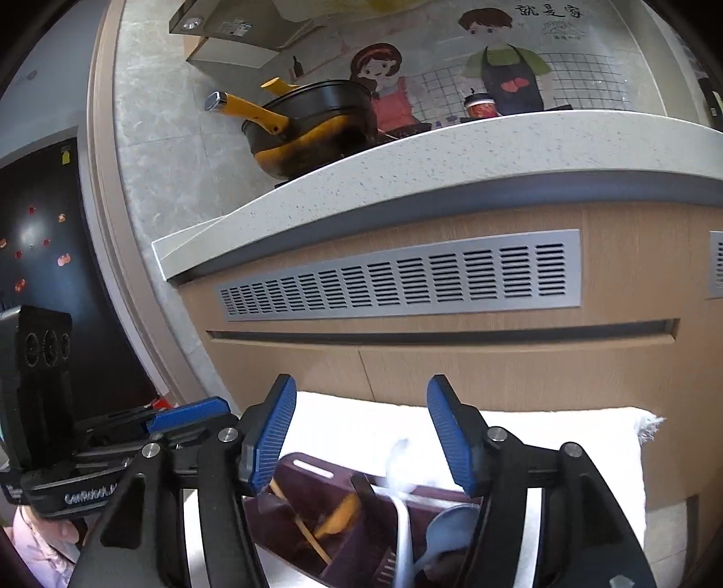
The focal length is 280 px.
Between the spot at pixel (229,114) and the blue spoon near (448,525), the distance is 21.1 inches.
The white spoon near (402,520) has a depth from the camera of 5.9 inches.
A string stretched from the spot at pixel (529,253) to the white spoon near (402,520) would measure 9.9 inches.
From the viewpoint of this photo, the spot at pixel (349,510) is 6.4 inches away.
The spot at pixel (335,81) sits 16.4 inches from the camera.
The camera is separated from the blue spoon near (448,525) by 5.0 inches.
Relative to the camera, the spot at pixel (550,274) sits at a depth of 8.9 inches.
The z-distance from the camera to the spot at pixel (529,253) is 9.0 inches.
